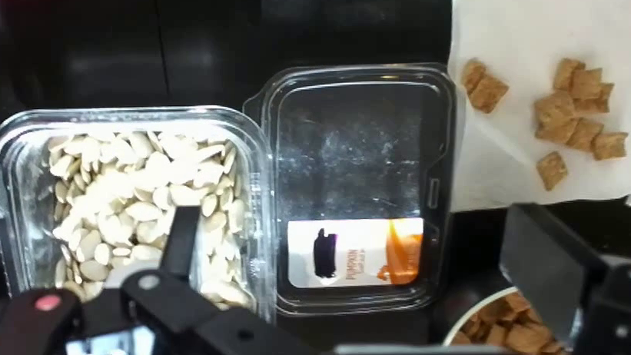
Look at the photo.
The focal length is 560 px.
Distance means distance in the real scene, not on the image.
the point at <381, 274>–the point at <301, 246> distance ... 6.1 cm.
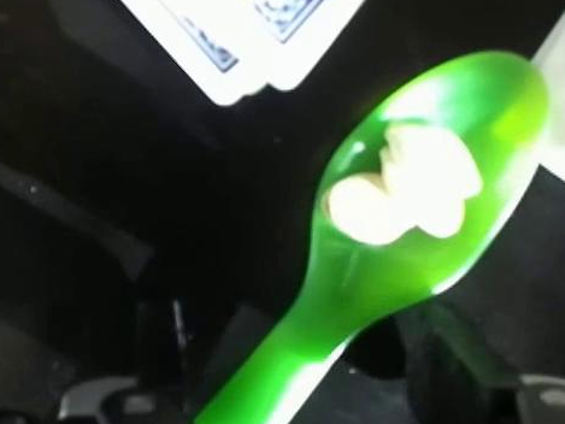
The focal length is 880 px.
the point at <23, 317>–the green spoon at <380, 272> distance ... 6.7 cm.
